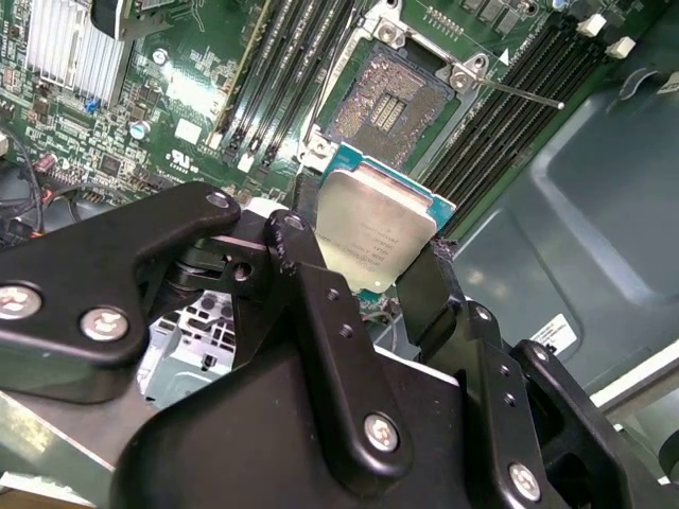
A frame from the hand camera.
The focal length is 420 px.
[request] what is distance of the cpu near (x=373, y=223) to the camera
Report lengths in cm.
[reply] 14.4
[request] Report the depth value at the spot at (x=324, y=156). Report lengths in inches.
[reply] 9.6
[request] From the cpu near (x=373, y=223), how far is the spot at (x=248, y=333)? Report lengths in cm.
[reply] 6.2
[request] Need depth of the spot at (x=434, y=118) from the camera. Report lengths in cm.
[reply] 23.6
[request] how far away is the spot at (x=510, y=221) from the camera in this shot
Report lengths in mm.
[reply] 248
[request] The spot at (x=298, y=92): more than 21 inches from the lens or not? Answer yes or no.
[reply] No
